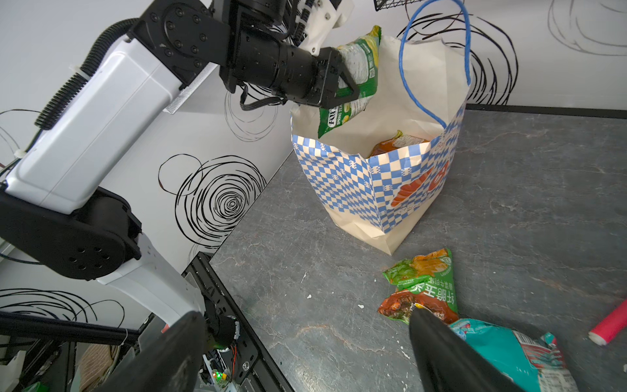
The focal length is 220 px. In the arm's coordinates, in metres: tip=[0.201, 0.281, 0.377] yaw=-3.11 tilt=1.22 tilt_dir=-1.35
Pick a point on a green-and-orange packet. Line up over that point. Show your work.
Green-and-orange packet: pixel (420, 288)
Spot straight below the gripper: (412, 372)
Gap right in the image ≈ 0.049 m
Gap up in the image ≈ 0.091 m
Image right, in the arm's axes = (cos(yaw), sin(yaw)) = (cos(-3.11), sin(-3.11)) = (-1.000, -0.032)
Image up, in the arm's axes = (-sin(yaw), cos(yaw)) = (0.032, -1.000)
Move = gap right · image right + gap up · image up = 0.049 · (-1.000, -0.032) + 0.091 · (0.032, -1.000) = (-0.046, -0.093) m
Goal = tip + move = (0.201, 0.281) + (-0.046, -0.093) = (0.155, 0.188) m
Length of the move = √((-0.046)² + (-0.093)²) = 0.104 m
Lined up before the move (within 0.02 m)? 0.104 ≥ 0.02, so no
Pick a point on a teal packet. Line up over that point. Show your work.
Teal packet: pixel (519, 353)
Spot straight below the gripper: (412, 372)
Gap right in the image ≈ 0.134 m
Gap up in the image ≈ 0.010 m
Image right, in the arm's axes = (cos(yaw), sin(yaw)) = (cos(-3.11), sin(-3.11)) = (-1.000, -0.032)
Image up, in the arm's axes = (-sin(yaw), cos(yaw)) = (0.032, -1.000)
Move = gap right · image right + gap up · image up = 0.134 · (-1.000, -0.032) + 0.010 · (0.032, -1.000) = (-0.134, -0.014) m
Goal = tip + move = (0.201, 0.281) + (-0.134, -0.014) = (0.067, 0.267) m
Length of the move = √((-0.134)² + (-0.014)²) = 0.135 m
Lined up before the move (within 0.02 m)? 0.135 ≥ 0.02, so no
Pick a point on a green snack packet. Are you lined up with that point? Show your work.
Green snack packet: pixel (361, 57)
Spot straight below the gripper: (412, 372)
Gap right in the image ≈ 0.067 m (measured in the arm's xy plane; from this camera angle, the point appears left of the landing spot)
Gap up in the image ≈ 0.322 m
Image right, in the arm's axes = (cos(yaw), sin(yaw)) = (cos(-3.11), sin(-3.11)) = (-1.000, -0.032)
Image up, in the arm's axes = (-sin(yaw), cos(yaw)) = (0.032, -1.000)
Move = gap right · image right + gap up · image up = 0.067 · (-1.000, -0.032) + 0.322 · (0.032, -1.000) = (-0.057, -0.324) m
Goal = tip + move = (0.201, 0.281) + (-0.057, -0.324) = (0.144, -0.043) m
Length of the move = √((-0.057)² + (-0.324)²) = 0.329 m
Lined up (within 0.02 m)? 0.329 ≥ 0.02, so no
